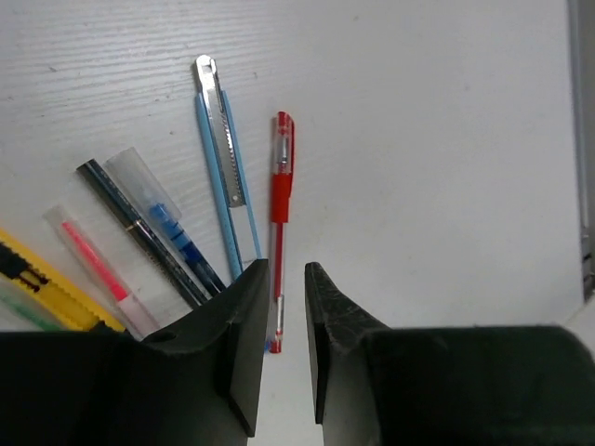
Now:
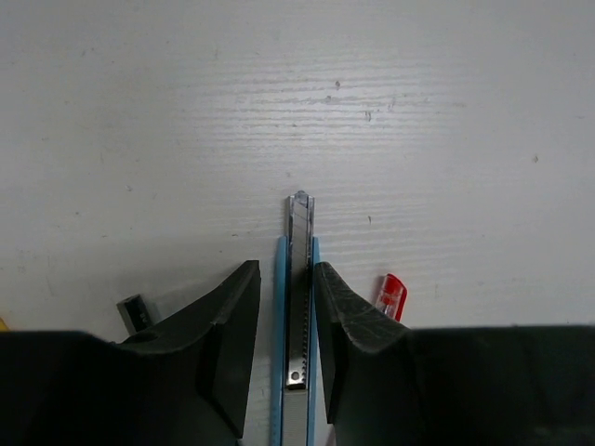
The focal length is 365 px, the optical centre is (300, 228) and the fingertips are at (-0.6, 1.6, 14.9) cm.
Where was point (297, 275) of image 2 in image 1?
[217, 120]
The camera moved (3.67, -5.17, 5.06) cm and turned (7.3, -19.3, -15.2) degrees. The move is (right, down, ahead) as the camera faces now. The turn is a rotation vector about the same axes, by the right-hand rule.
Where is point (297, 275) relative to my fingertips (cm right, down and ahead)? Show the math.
In image 1: (217, 120)
Lens distortion: small
With the camera's turn undone = (217, 120) rotated by (-7.3, 19.3, 15.2) degrees = (365, 168)
Parallax in y = 168 - 275 = -107 px
Pixels from centre = 168 - 228 = -60 px
Depth = (focal length * move down - pixels from centre * move ahead) / parallax = (365 * (-5.17) - (-60) * 5.06) / (-107) = (-1887.05 - (-303.6)) / (-107) = -1583.45 / (-107) = 14.8 cm
Right of the camera = (x - centre x) * depth / focal length = (297 - 300) * 14.8 / 365 = -0.1 cm
Down from the camera = (y - centre y) * depth / focal length = (275 - 228) * 14.8 / 365 = 1.9 cm
Offset = (right, down, depth) - fingertips = (-0.1, 1.9, 14.8) - (-0.6, 1.6, 14.9) = (0.5, 0.3, -0.1) cm
Between the fingers? yes
